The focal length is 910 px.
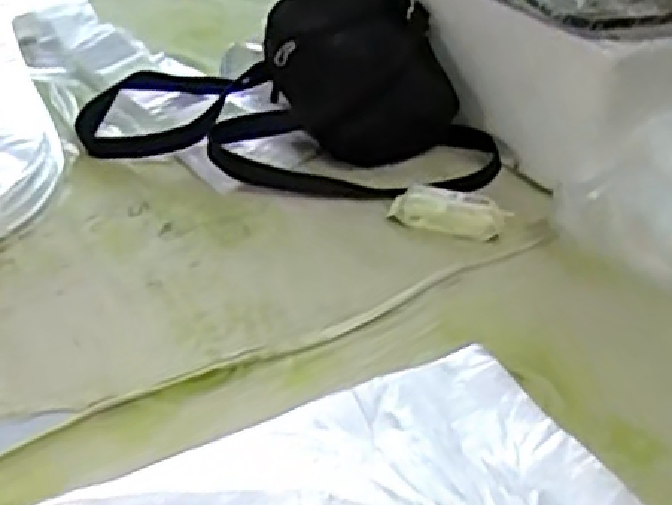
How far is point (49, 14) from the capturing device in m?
1.031

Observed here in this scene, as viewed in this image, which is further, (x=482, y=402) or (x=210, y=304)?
(x=210, y=304)

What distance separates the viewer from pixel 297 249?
73.7 cm

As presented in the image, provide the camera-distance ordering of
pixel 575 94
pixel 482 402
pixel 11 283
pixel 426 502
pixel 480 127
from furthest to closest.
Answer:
pixel 480 127 > pixel 575 94 > pixel 11 283 > pixel 482 402 > pixel 426 502

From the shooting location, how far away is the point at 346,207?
79.4cm

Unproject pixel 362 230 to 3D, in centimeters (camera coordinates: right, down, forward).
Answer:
(2.2, -1.9, 76.4)

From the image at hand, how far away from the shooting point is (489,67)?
2.817ft

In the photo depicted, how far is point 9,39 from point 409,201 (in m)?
0.522

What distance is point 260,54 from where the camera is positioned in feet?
3.052

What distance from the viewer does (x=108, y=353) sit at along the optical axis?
24.26 inches

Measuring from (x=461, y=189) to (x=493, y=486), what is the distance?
0.332 meters

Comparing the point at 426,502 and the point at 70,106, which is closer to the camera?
the point at 426,502

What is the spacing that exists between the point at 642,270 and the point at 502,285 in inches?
4.39

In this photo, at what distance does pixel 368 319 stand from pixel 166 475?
206mm

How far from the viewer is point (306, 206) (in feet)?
2.611

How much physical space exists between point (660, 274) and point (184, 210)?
392mm

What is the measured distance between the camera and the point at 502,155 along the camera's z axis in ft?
2.887

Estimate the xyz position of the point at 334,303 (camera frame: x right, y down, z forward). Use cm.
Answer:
(-0.1, 3.8, 67.6)

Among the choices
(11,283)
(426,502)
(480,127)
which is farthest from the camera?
(480,127)

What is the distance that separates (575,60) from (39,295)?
47.0 cm

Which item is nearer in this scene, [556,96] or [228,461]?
[228,461]

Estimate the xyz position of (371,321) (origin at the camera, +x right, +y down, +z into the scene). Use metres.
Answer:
(0.026, 0.050, 0.670)

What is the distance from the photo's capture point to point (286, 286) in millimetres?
693
